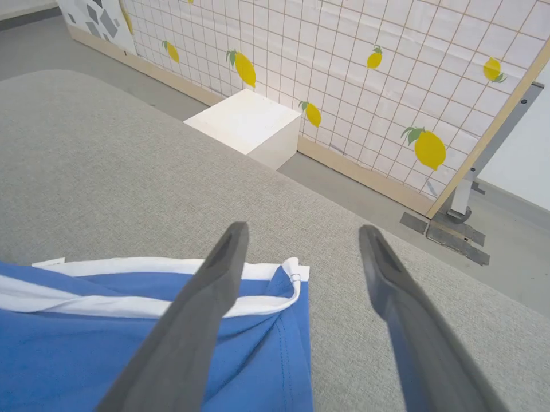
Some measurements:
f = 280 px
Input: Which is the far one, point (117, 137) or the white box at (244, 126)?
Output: the white box at (244, 126)
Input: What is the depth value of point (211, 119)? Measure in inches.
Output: 31.7 in
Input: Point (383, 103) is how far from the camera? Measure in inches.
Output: 26.3 in
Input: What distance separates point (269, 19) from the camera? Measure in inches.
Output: 28.4 in
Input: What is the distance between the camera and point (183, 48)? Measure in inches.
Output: 38.6 in
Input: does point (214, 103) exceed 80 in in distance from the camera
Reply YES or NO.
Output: NO
